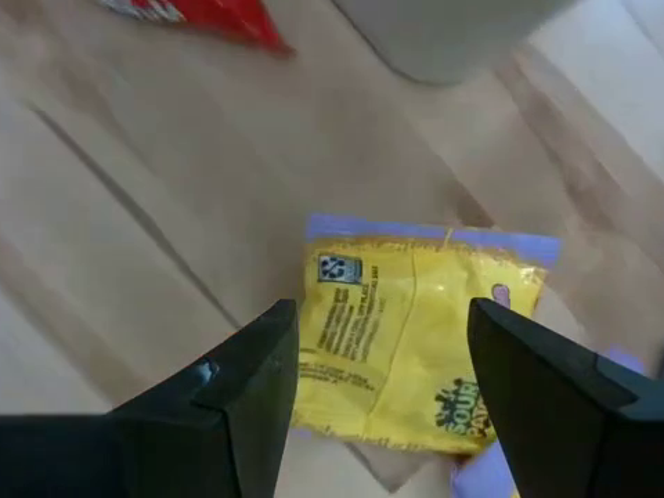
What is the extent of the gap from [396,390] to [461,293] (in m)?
0.04

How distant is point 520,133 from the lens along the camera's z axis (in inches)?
5.95

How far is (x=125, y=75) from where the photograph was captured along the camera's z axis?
0.466ft

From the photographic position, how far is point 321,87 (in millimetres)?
146

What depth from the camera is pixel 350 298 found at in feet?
0.42

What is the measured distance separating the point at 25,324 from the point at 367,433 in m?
0.11

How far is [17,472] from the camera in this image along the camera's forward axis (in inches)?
1.43

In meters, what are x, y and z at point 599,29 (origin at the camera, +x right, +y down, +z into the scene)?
(0.095, -0.077, 0.153)

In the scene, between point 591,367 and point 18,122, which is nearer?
point 591,367

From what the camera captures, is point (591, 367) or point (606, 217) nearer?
point (591, 367)

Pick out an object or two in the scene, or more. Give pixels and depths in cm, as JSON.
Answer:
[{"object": "yellow candy", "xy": [406, 345], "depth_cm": 13.2}]

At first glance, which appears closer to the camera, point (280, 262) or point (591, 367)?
point (591, 367)

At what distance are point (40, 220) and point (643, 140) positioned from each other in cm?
20.3

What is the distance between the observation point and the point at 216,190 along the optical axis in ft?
0.47

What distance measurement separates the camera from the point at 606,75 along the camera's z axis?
6.04 inches

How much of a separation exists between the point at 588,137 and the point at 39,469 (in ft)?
0.56

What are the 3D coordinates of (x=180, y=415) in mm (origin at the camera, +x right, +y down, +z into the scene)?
(-18, 20, 56)

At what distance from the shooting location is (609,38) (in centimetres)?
15.3
